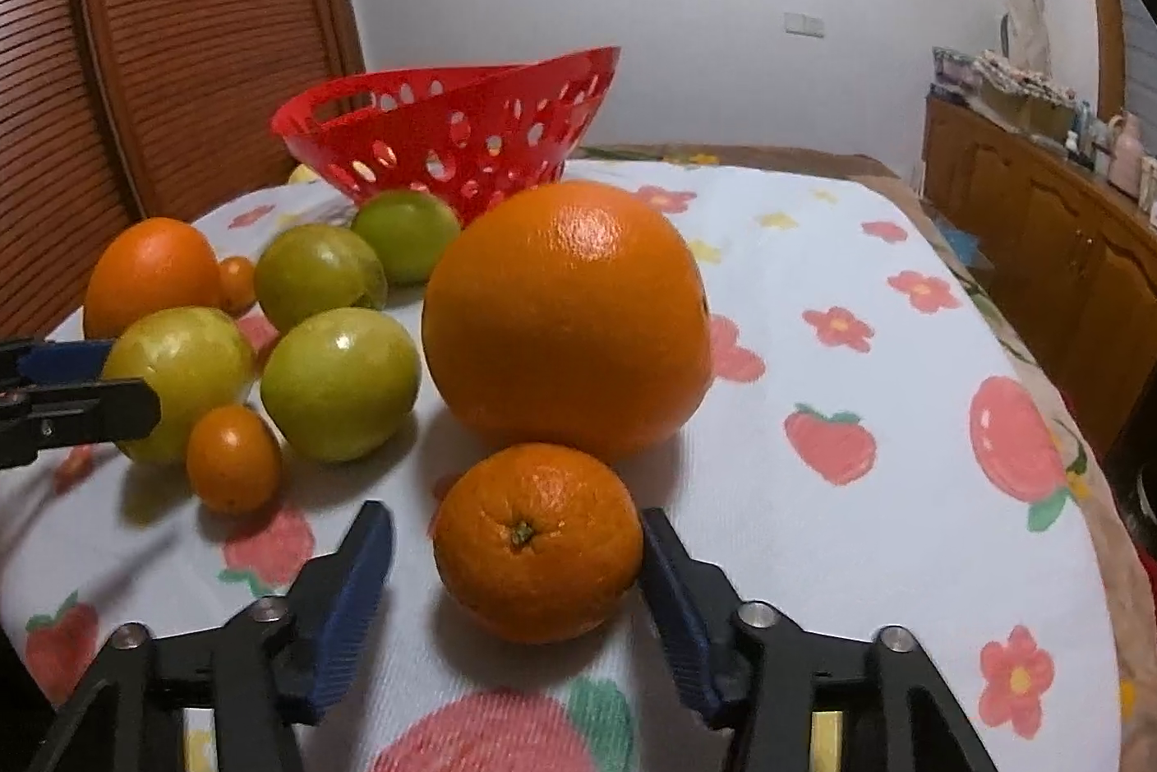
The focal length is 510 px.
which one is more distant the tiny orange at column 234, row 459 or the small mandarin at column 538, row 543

tiny orange

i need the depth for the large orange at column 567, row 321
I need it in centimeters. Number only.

10.7

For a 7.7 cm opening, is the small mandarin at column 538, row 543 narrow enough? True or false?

True

